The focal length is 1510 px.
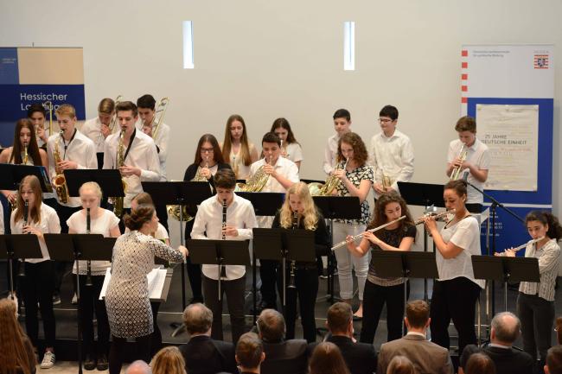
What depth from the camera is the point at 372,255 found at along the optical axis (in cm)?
1169

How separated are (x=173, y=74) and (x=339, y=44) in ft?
7.14

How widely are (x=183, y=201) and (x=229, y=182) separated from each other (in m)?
1.43

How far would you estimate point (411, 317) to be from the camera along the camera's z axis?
373 inches

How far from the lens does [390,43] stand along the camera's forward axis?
58.7ft

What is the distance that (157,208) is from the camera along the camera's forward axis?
15.2 meters

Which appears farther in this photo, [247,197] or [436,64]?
[436,64]

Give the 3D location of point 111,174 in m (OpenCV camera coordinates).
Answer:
(-1.57, -0.11, 14.02)

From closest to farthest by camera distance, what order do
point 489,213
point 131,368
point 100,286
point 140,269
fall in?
point 131,368, point 140,269, point 100,286, point 489,213

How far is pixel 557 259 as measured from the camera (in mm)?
12459

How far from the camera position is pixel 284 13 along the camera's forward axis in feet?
59.9

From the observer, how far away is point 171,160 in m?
19.1

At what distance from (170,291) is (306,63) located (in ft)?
11.7

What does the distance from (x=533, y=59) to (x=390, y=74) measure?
1873 millimetres

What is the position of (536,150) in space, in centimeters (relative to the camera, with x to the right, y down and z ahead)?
(289, -41, 1707)

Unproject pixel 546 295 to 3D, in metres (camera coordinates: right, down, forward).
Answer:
(2.15, 0.88, 12.26)

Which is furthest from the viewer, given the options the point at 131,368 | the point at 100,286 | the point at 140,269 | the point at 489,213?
the point at 489,213

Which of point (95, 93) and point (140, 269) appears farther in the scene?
point (95, 93)

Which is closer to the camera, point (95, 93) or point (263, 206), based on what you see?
point (263, 206)

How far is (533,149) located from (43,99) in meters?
6.16

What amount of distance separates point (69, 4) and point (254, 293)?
6.36m

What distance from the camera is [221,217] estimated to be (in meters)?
13.0

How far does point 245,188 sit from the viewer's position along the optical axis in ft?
49.1
